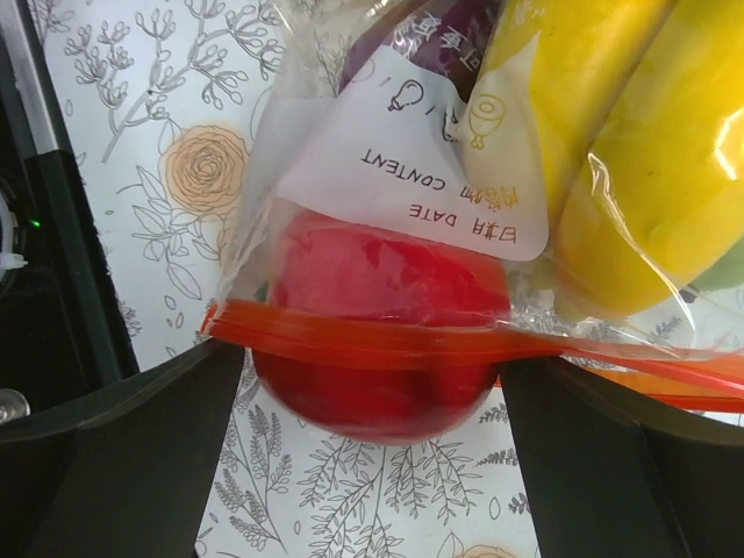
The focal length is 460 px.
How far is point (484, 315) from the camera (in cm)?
11.3
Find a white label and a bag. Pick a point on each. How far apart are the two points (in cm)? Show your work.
White label: at (380, 165), depth ≈ 12.2 cm
Bag: at (489, 180), depth ≈ 11.8 cm
Difference in the image plane ≈ 2.9 cm
Depth difference = 12.2 − 11.8 = 0.4 cm
Straight-line distance = √(difference in the image plane² + depth difference²) = √(2.9² + 0.4²) = 2.9 cm
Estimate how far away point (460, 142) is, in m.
0.121
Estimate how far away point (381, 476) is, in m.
0.193
